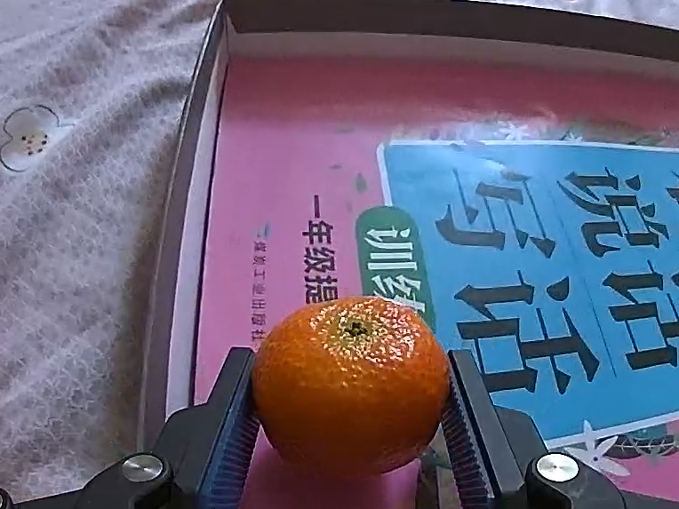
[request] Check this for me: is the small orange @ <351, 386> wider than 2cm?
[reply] Yes
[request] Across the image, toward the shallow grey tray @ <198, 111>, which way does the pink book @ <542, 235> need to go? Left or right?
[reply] left
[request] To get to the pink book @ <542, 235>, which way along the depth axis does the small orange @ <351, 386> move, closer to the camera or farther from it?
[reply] farther
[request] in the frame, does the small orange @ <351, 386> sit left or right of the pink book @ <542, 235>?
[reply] left
